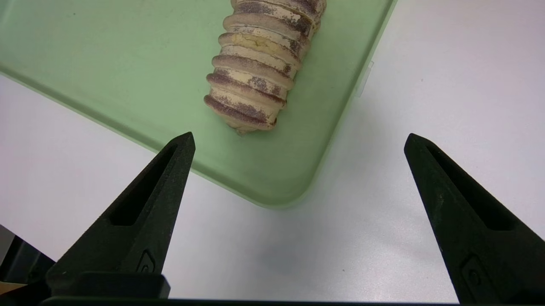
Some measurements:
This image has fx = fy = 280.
Input: How much distance lies between pixel (219, 25) and pixel (457, 26), point to point? (Unit: centimeters) Digits only.
Output: 19.1
Input: Depth of pixel (243, 104) from the viewer? (Unit: centimeters) Digits only.
Output: 19.7
Input: What is the depth value of pixel (465, 168)? (Unit: centimeters) Digits only.
Output: 19.9
Input: what depth is pixel (330, 218) at
(Unit: centimeters) Digits only.
Output: 21.5
Input: depth of pixel (303, 37)
(Unit: centimeters) Digits only.
Output: 19.9
Input: how far apart pixel (303, 37) and pixel (465, 168)
(Unit: centimeters) Digits only.
Output: 15.1
Input: Pixel (457, 26) and pixel (219, 25): which one is nearer to the camera?
Output: pixel (457, 26)
